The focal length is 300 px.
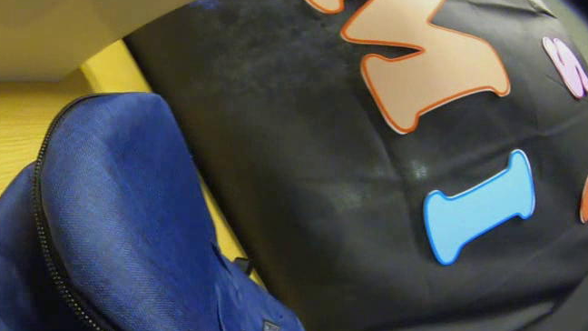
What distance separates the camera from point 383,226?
0.52 metres

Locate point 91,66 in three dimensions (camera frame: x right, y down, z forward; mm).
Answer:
(-268, -180, 322)

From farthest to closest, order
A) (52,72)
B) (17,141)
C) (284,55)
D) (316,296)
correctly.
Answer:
(316,296) > (284,55) > (52,72) > (17,141)

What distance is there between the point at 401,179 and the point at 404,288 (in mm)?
260

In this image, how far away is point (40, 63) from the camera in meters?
0.18

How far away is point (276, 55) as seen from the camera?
485mm

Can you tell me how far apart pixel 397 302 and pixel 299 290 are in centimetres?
22.3

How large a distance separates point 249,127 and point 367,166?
0.22 meters

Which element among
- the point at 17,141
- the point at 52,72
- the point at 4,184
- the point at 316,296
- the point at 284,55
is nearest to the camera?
the point at 4,184

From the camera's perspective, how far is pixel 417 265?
53.1 centimetres

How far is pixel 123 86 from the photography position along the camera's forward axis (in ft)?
1.31

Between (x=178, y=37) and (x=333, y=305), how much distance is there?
2.278 feet

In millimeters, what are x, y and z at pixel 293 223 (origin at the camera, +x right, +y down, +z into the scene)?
(0, 120, 532)

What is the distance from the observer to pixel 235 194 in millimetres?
533

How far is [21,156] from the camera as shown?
149 millimetres

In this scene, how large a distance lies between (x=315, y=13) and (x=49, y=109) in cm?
44.5

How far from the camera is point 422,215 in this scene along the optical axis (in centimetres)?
51.8

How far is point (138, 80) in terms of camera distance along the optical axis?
48.0cm

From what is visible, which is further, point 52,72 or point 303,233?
point 303,233

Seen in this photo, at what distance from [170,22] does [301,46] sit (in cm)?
26.3

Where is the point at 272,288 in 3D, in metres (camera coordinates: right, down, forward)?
(-0.038, 0.287, 0.554)

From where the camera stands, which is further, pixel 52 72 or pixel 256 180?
pixel 256 180
